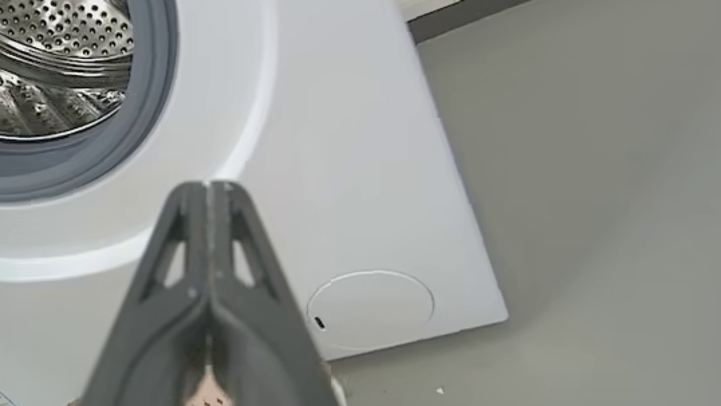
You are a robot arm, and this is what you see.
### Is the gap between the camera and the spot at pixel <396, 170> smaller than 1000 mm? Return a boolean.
true

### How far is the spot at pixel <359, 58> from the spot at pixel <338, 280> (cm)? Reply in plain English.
The actual distance between the spot at pixel <359, 58> and the spot at pixel <338, 280> is close to 22.8 cm.

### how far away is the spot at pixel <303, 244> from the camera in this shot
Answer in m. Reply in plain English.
Relative to the camera, the spot at pixel <303, 244> sits at a depth of 0.588 m.

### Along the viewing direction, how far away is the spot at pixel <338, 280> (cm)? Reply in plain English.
In this image, the depth of the spot at pixel <338, 280> is roughly 62.3 cm.

